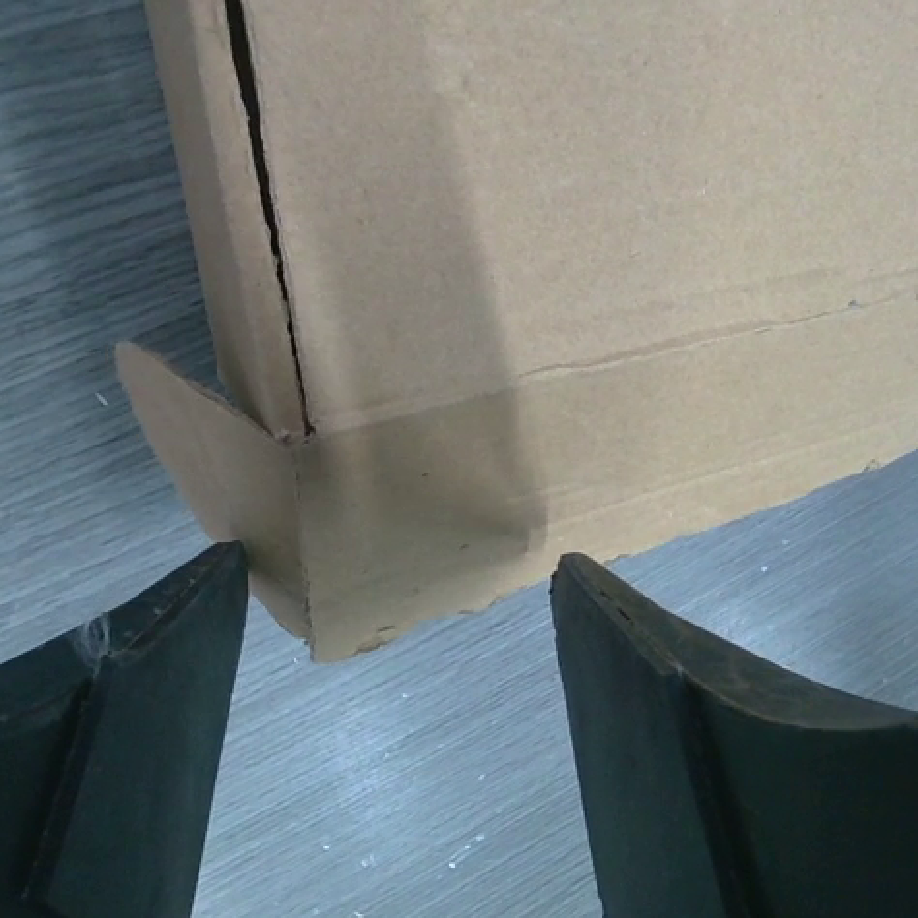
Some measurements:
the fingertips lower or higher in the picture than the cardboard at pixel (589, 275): lower
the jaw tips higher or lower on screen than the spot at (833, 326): lower
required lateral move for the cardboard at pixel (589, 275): right
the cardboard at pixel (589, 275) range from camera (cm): 12.8
